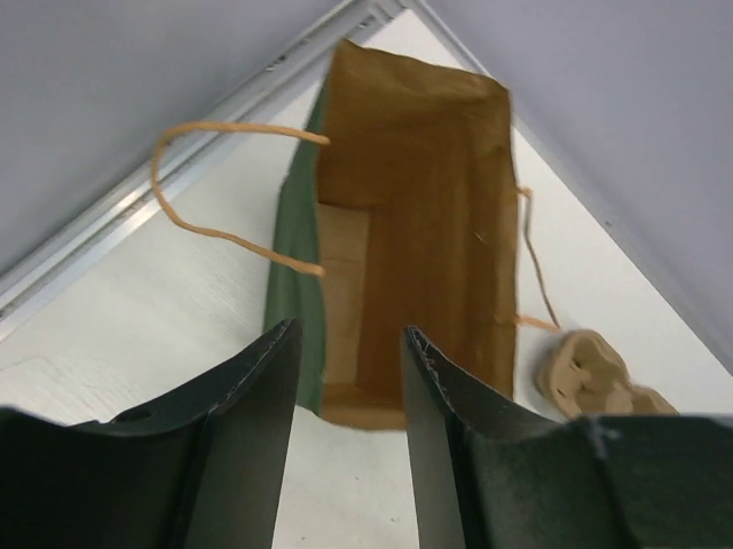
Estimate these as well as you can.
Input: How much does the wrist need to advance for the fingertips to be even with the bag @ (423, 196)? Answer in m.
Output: 0.222 m.
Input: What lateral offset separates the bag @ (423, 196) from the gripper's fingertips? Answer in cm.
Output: 5.2 cm to the right.
